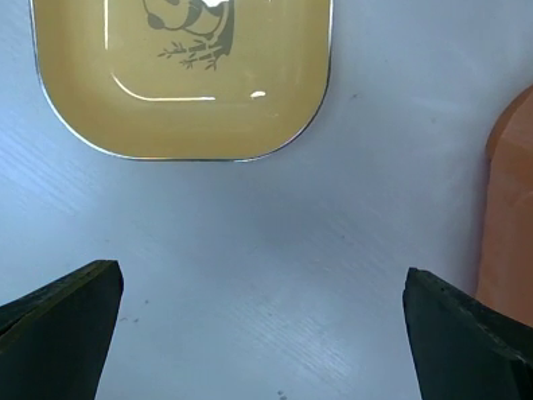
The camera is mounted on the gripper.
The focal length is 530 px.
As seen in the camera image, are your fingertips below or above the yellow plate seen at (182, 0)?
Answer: Below.
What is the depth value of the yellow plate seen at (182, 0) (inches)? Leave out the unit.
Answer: 10.9
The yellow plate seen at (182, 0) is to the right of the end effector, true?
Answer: Nope.
